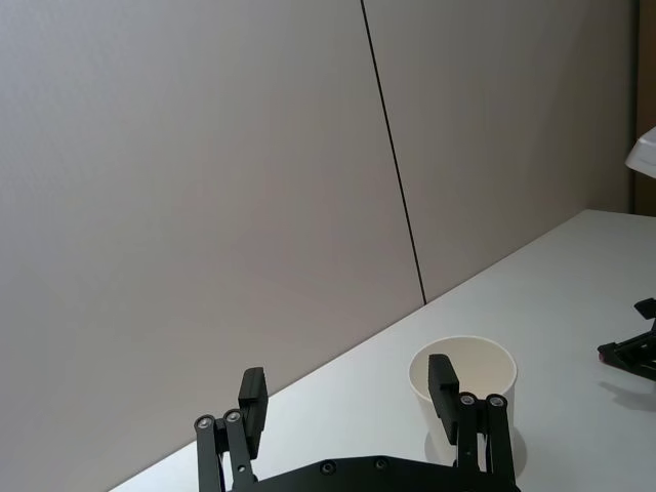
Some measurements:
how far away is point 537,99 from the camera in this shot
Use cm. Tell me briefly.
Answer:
About 64.1 centimetres.
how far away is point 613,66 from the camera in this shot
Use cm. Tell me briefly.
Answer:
About 69.6 centimetres.
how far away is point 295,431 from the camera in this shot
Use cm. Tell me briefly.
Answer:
About 45.6 centimetres.
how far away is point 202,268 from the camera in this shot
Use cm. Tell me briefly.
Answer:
About 46.2 centimetres.
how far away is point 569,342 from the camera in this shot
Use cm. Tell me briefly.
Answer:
About 48.7 centimetres.
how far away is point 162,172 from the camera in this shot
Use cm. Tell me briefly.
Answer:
About 42.3 centimetres.
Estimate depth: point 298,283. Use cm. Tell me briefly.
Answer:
It's about 52.4 centimetres away.
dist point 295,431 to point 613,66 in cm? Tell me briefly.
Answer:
Just about 78.2 centimetres.
